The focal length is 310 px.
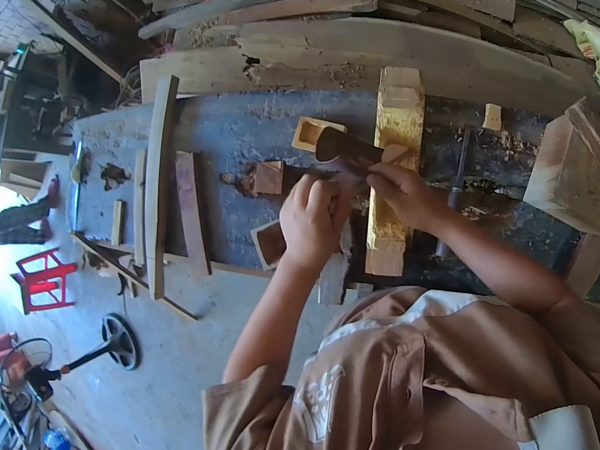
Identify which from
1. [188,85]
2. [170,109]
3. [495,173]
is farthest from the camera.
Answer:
[188,85]

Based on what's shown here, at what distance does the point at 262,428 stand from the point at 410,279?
1.416ft

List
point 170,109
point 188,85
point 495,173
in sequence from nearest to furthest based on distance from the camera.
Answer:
point 495,173 < point 170,109 < point 188,85

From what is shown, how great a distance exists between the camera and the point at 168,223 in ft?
2.406

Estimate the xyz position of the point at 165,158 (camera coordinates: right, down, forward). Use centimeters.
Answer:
(-33.9, -16.1, 71.4)

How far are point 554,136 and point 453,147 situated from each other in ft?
0.684

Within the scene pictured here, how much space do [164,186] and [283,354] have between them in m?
0.533

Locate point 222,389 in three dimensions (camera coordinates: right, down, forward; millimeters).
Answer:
(-104, 195, 337)

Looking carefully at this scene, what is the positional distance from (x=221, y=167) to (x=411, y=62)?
640 millimetres

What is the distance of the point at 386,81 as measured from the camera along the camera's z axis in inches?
21.46

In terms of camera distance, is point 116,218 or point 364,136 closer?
point 364,136

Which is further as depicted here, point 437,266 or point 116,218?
point 116,218

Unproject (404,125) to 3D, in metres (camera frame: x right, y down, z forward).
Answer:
(0.189, -0.189, 0.545)

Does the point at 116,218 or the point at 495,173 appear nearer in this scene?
the point at 495,173

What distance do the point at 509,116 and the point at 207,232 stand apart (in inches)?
27.69

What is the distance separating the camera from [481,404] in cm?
14.7

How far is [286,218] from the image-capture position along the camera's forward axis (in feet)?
1.165

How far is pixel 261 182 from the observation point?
26.45 inches

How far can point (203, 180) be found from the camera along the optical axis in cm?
70.9

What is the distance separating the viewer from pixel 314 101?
2.055 ft

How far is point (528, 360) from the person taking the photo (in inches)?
6.93

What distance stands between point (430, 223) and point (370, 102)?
1.087 feet

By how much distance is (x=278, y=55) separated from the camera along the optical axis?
0.923 metres
